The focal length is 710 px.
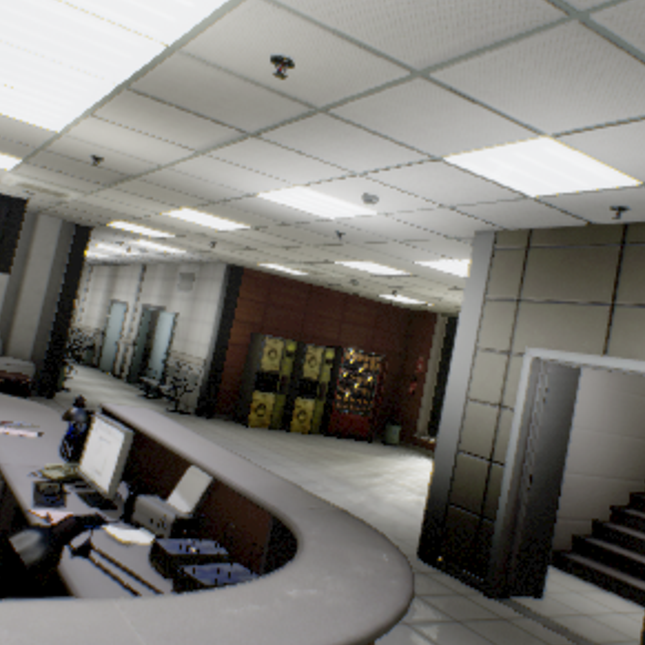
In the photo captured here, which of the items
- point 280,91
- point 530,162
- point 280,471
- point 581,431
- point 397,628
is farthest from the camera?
point 280,471

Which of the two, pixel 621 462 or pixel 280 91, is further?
pixel 621 462

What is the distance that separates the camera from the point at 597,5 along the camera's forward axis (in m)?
2.69

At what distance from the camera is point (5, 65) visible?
191 inches

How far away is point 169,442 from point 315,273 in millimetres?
10027

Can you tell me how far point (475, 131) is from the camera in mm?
4326

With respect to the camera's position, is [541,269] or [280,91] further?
[541,269]

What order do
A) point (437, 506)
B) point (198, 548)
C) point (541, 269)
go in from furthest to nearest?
point (437, 506) → point (541, 269) → point (198, 548)

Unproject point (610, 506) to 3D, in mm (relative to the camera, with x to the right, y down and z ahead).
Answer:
(3333, 2116, 8212)

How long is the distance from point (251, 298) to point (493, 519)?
9.83 m

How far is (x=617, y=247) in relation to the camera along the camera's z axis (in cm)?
574

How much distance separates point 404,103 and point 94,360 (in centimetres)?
2025

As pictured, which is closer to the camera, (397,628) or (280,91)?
(280,91)

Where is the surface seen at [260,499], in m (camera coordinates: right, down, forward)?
(-0.22, 0.64, 2.61)

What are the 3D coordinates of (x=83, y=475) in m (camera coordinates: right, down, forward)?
(-1.29, 0.82, 3.89)

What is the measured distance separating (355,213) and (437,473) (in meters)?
2.78

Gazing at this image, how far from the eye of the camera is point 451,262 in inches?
370

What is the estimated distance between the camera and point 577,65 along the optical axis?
3206 mm

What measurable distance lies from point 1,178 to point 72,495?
728 cm

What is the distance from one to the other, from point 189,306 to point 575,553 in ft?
36.3

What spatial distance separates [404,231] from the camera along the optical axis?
7.92 meters

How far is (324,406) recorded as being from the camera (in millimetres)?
15948

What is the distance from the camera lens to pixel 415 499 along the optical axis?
10.2 metres
